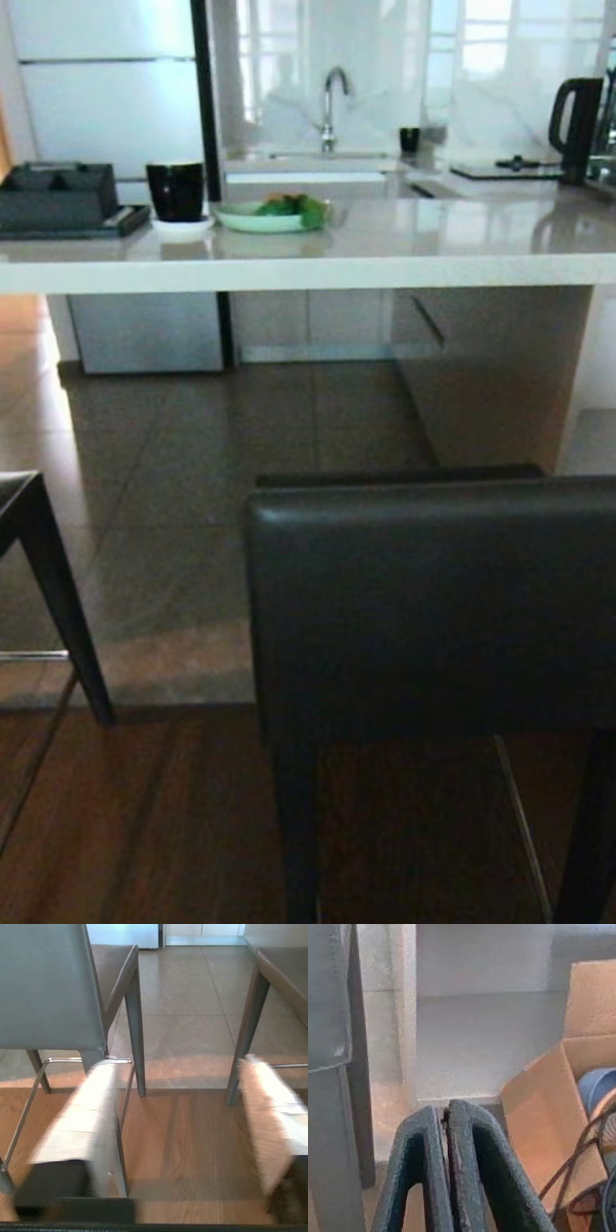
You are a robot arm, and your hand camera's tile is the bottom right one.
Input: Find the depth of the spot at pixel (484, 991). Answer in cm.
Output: Estimated at 139.1 cm.
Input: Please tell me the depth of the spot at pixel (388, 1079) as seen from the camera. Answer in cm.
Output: That's 130.8 cm.
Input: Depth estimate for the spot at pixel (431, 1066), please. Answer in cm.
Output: 117.8 cm or so.
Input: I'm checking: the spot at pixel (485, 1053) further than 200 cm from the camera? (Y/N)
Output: N
